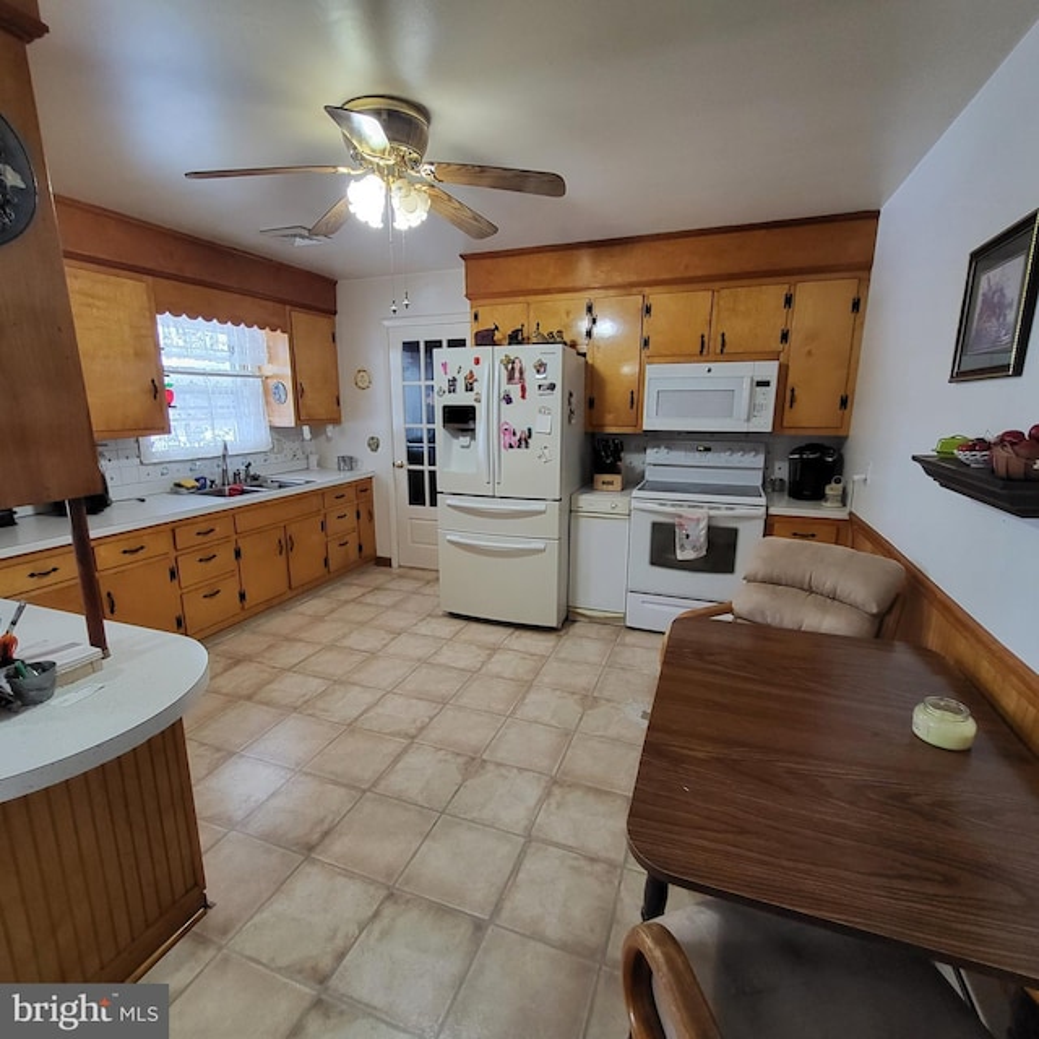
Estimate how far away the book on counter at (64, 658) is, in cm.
122.1
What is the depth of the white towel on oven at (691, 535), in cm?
311.9
